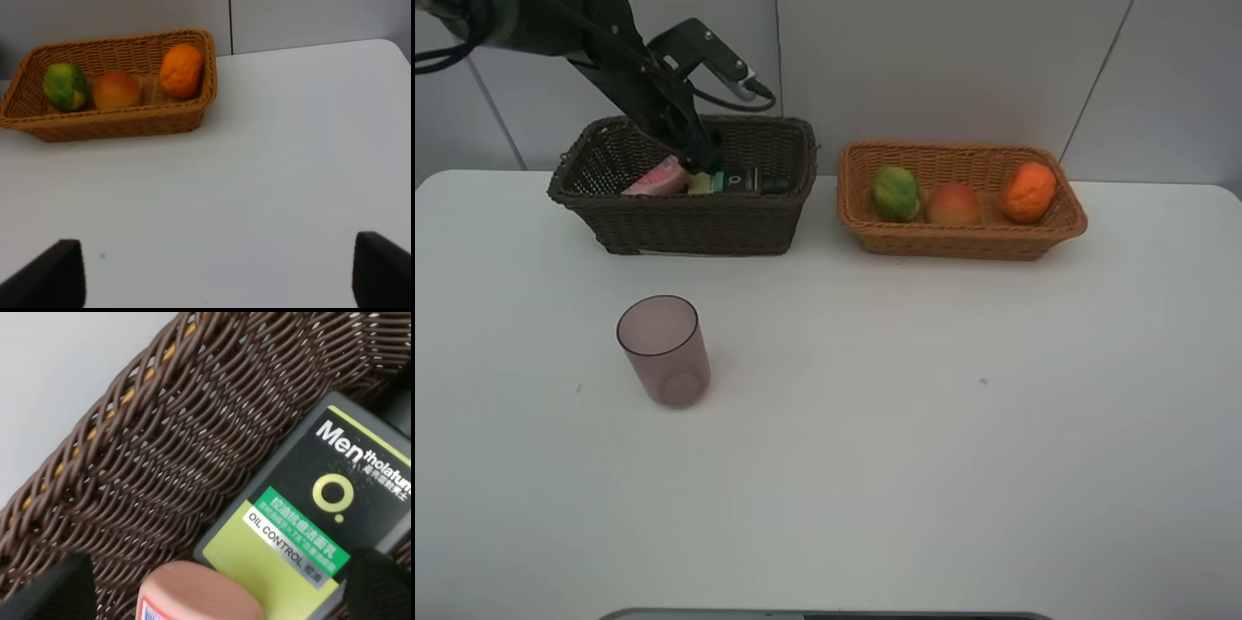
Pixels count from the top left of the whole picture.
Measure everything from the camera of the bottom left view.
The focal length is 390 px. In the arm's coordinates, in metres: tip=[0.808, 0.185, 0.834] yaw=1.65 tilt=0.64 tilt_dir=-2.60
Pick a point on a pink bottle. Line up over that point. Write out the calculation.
Pink bottle: at (200, 594)
Going straight down, the gripper lands at: (252, 554)
Gap right in the picture ≈ -0.016 m
Gap up in the picture ≈ -0.014 m
Picture right, in the arm's axes = (cos(yaw), sin(yaw)) = (cos(1.65), sin(1.65)) = (-0.079, 0.997)
Picture up, in the arm's axes = (-sin(yaw), cos(yaw)) = (-0.997, -0.079)
Move = gap right · picture right + gap up · picture up = -0.016 · (-0.079, 0.997) + (-0.014) · (-0.997, -0.079) = (0.015, -0.015) m
Goal = tip + move = (0.808, 0.185) + (0.015, -0.015) = (0.823, 0.170) m
Distance to move = √(0.015² + (-0.015)²) = 0.021 m
Lined up before moving (within 0.02 m)? 0.021 ≥ 0.02, so no
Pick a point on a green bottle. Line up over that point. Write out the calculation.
Green bottle: at (302, 524)
Going straight down, the gripper lands at: (252, 554)
Gap right in the picture ≈ 0.022 m
Gap up in the picture ≈ 0.012 m
Picture right, in the arm's axes = (cos(yaw), sin(yaw)) = (cos(1.65), sin(1.65)) = (-0.079, 0.997)
Picture up, in the arm's axes = (-sin(yaw), cos(yaw)) = (-0.997, -0.079)
Move = gap right · picture right + gap up · picture up = 0.022 · (-0.079, 0.997) + 0.012 · (-0.997, -0.079) = (-0.014, 0.021) m
Goal = tip + move = (0.808, 0.185) + (-0.014, 0.021) = (0.794, 0.206) m
Distance to move = √((-0.014)² + 0.021²) = 0.025 m
Lined up before moving (within 0.02 m)? 0.025 ≥ 0.02, so no
